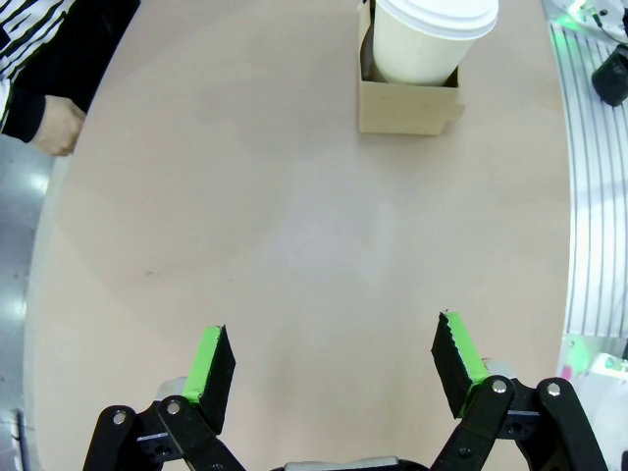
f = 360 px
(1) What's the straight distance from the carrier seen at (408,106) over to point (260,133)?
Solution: 157 mm
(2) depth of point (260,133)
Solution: 363 mm
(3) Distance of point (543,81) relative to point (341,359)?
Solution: 395 mm
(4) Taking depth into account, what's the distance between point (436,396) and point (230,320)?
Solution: 212 mm
